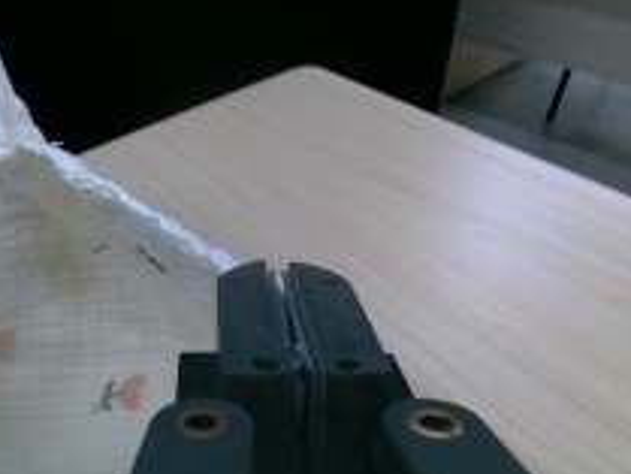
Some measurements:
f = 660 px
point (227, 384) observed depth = 76 mm.
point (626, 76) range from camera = 1555 mm.
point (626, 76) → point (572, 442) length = 1388 mm.
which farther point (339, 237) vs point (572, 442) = Point (339, 237).
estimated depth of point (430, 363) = 403 mm.
